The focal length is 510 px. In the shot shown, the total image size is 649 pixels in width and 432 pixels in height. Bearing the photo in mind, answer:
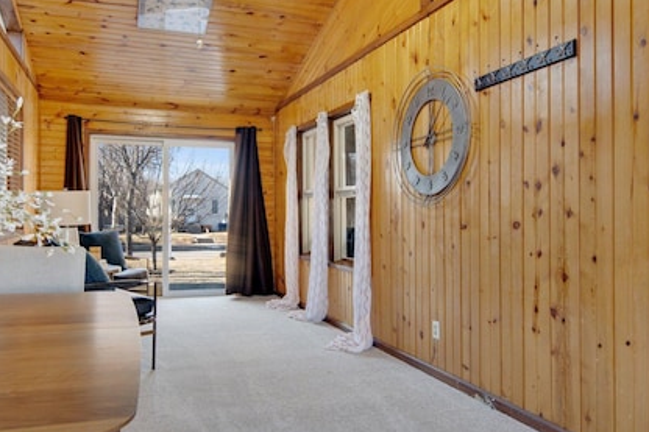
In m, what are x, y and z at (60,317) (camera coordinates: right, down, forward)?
(-0.83, 0.32, 1.55)

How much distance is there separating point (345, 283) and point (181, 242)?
2513 mm

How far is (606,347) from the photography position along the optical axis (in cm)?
231

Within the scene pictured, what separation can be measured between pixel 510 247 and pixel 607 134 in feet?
2.53

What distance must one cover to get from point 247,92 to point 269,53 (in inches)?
28.7

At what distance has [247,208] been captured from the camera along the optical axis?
635 cm

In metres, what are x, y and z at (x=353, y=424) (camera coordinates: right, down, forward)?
(0.14, 1.05, 2.62)

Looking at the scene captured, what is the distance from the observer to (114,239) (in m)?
5.25

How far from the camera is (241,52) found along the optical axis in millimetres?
5435

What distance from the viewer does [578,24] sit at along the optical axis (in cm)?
240

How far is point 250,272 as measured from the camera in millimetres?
6302

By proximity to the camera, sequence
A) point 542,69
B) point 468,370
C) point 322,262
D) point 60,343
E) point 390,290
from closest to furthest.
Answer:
1. point 60,343
2. point 542,69
3. point 468,370
4. point 390,290
5. point 322,262

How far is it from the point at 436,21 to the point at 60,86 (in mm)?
4249

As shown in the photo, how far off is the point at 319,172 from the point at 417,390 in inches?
97.5

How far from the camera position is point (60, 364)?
109 centimetres

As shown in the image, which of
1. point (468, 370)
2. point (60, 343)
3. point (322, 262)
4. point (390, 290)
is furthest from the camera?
point (322, 262)

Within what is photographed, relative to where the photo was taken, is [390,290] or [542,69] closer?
[542,69]

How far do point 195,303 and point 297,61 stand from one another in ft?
9.72

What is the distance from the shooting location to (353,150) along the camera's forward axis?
4.93 meters

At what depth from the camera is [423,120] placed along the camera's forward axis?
3.52 m

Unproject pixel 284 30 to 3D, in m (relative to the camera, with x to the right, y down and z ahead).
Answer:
(-0.42, -1.91, 5.24)

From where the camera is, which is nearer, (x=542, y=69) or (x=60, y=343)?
(x=60, y=343)

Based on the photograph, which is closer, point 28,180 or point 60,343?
point 60,343
